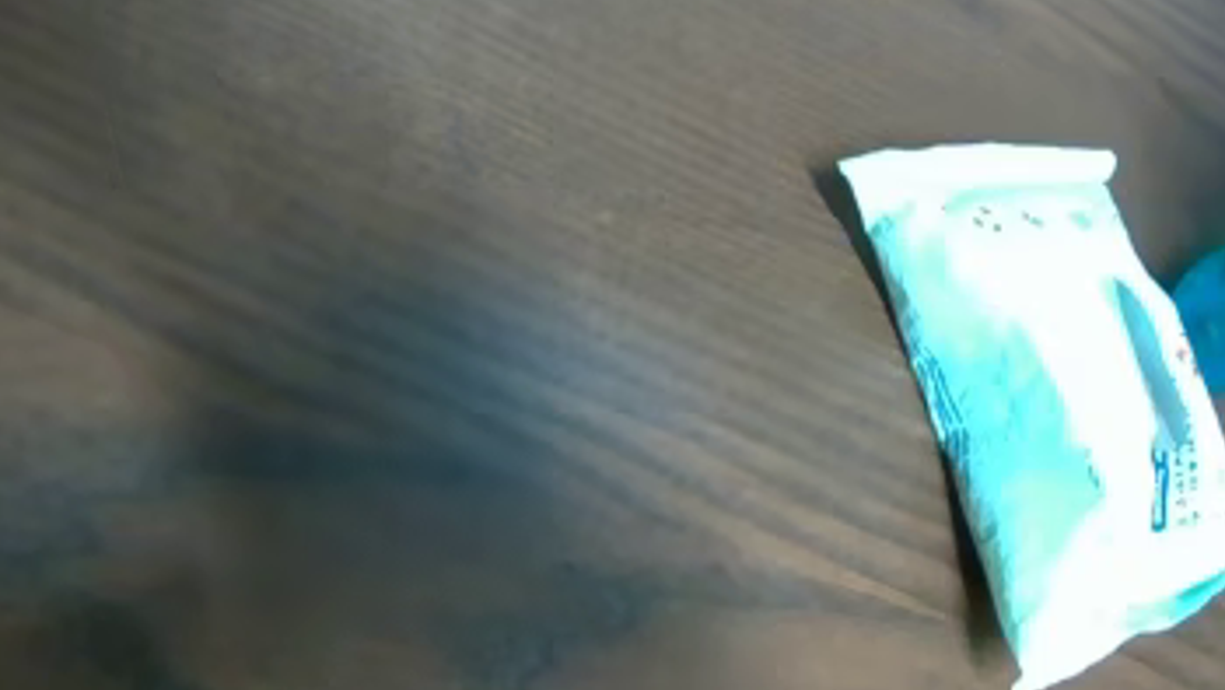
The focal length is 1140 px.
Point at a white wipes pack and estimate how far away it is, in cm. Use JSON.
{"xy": [1062, 387], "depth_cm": 23.6}
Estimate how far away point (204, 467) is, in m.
0.197
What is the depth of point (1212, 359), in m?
0.286
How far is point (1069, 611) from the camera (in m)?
0.229
